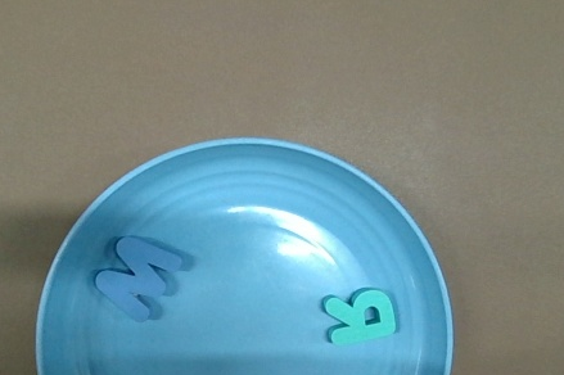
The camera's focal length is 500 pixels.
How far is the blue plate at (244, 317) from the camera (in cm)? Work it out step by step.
Real size: about 19.5 cm
Edges: (37, 340), (451, 340)
Size in pixels = 451 - 37 = 414 px
Depth = focal length * real size / size in pixels = 500 * 19.5 / 414 = 23.6 cm
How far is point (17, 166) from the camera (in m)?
0.243
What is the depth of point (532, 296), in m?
0.270
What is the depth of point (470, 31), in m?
0.255
